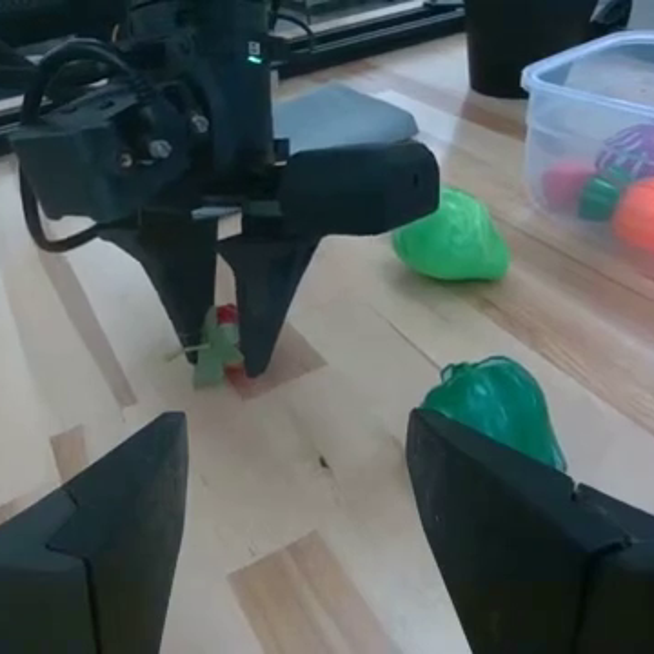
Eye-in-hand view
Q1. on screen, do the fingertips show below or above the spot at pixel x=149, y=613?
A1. The fingertips appear above the spot at pixel x=149, y=613 in the picture.

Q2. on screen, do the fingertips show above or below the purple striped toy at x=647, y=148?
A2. In the camera image, the fingertips are below the purple striped toy at x=647, y=148.

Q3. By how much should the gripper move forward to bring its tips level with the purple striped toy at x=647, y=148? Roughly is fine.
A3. Still 21 centimeters.

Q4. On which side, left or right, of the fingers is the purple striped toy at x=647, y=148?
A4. I'm going with right.

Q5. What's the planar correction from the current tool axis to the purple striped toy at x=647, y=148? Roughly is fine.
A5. You'd move 19 centimeters to the right and 4 centimeters up.

